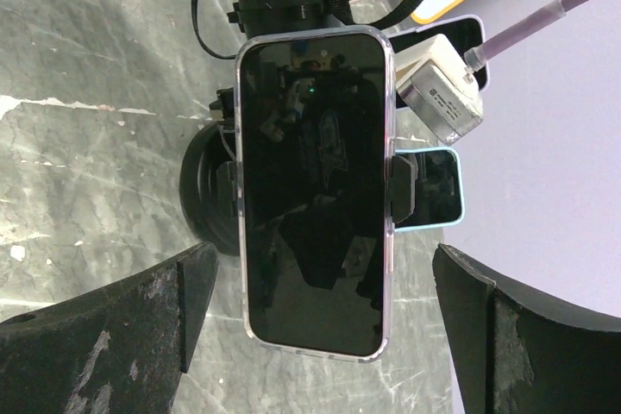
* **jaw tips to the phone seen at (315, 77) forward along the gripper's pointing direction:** 6 cm
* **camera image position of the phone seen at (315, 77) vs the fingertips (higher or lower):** higher
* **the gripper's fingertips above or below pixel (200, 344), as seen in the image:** above
